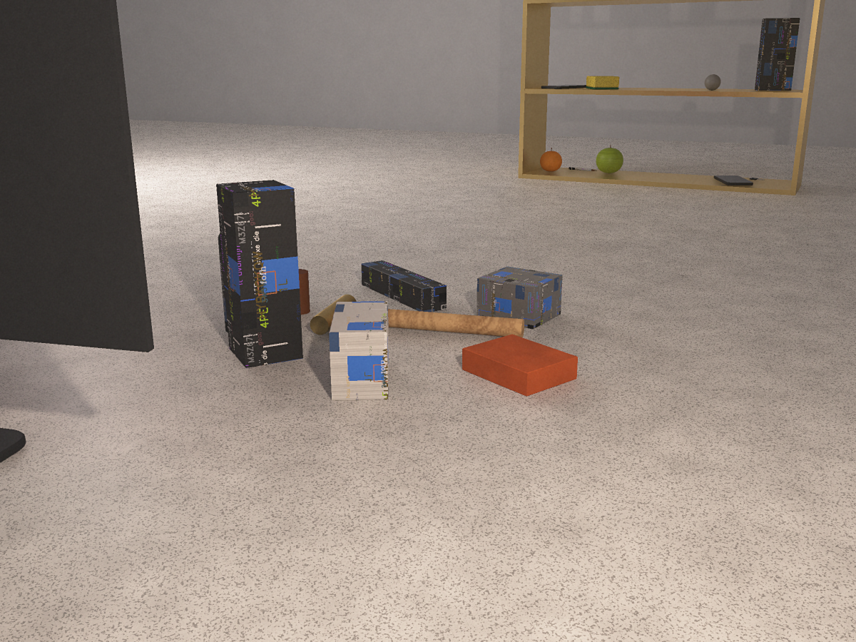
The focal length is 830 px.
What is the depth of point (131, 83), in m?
5.022
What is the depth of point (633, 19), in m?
3.624
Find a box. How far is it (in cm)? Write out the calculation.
Location: (520, 295)
Opposite edges: (477, 291), (561, 304)
Size in the image = √((561 − 477)² + (304 − 291)²) = 85 px
True size ≈ 12.1 cm
Distance from the camera = focal length × true size / size in the image = 830 × 12.1 / 85 = 118.2 cm
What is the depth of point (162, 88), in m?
4.924
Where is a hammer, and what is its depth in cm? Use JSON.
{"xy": [430, 322], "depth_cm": 111.8}
